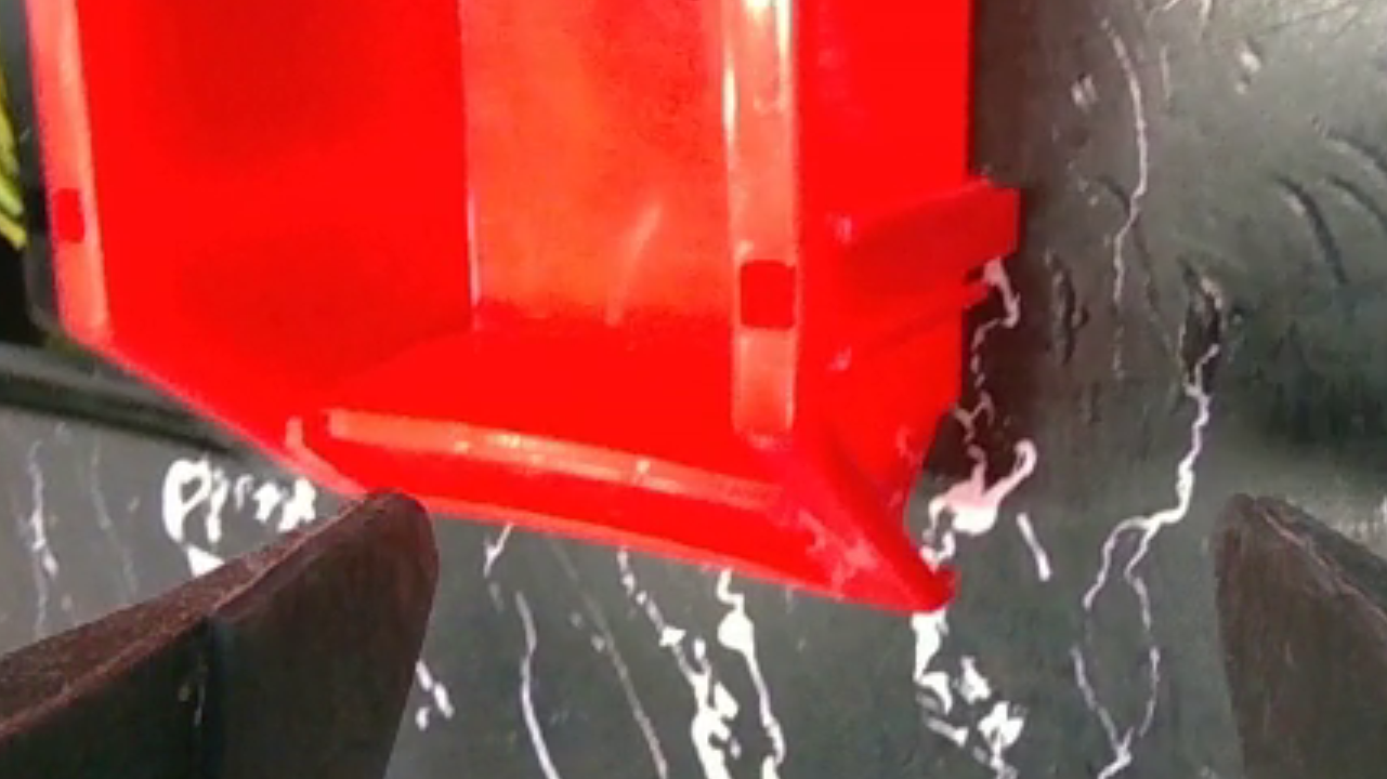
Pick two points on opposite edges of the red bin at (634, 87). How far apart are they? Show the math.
Physical size: about 12.7 cm
Edge pixels: (37, 87), (966, 87)
Apparent size = 966 - 37 = 929 px
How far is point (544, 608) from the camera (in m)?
0.283
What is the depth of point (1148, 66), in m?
0.209
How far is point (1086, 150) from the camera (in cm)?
21.6
